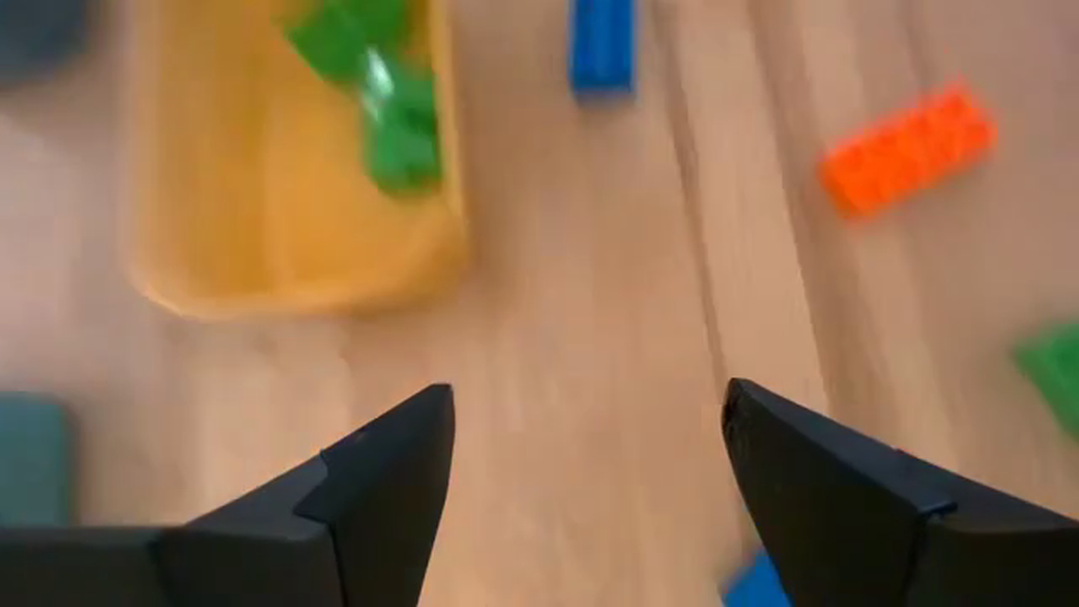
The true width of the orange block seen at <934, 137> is 3.5 centimetres.
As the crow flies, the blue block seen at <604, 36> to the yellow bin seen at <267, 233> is 21.3 centimetres.
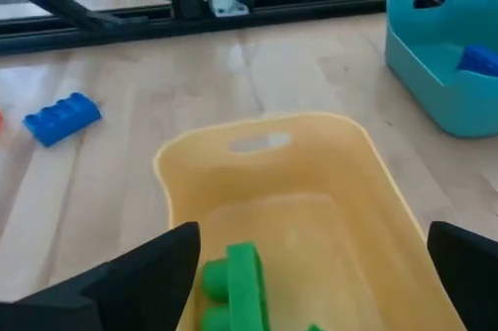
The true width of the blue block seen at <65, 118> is 3.5 centimetres.
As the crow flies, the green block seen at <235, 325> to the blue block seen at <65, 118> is 27.7 centimetres.
